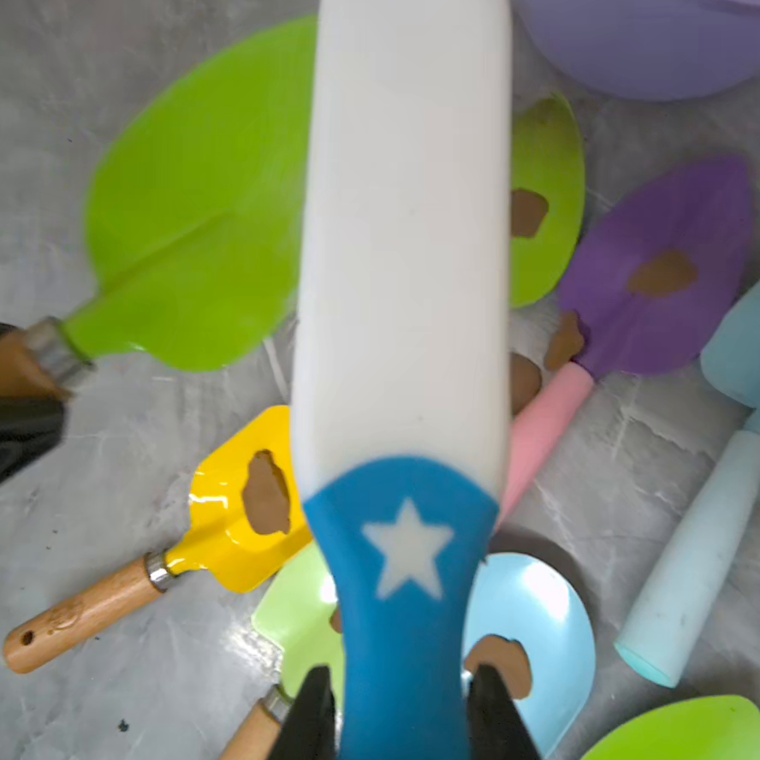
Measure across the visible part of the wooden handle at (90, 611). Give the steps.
Physical size ≈ 8.0 cm
Endpoints: (5, 660), (150, 577)
Size in the image = √((150 - 5)² + (660 - 577)²) = 167 px
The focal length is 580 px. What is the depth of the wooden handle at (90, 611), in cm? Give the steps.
Distance from the camera = focal length · physical size / size in the image = 580 · 8.0 / 167 = 27.8 cm
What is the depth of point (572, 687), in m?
0.239
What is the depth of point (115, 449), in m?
0.335
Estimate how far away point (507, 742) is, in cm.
7.6
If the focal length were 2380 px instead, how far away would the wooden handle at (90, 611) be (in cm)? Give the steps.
Distance from the camera = focal length · physical size / size in the image = 2380 · 8.0 / 167 = 114.0 cm
